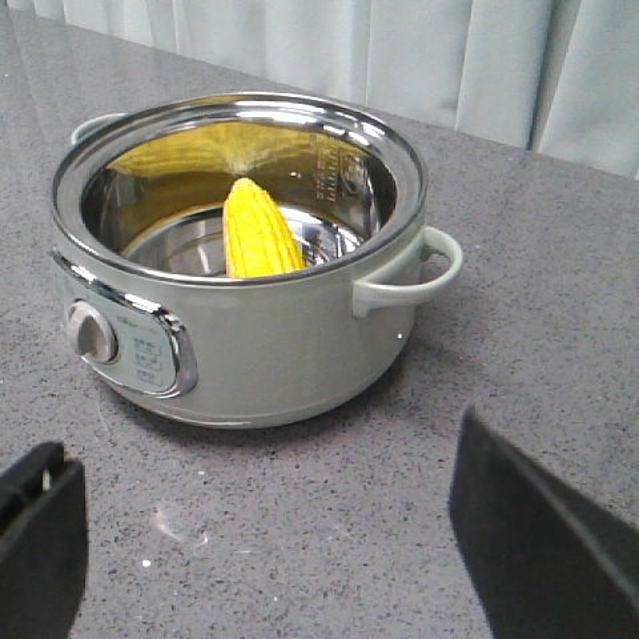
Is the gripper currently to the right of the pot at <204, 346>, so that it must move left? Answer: yes
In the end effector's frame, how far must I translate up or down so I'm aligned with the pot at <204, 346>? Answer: down 7.5 cm
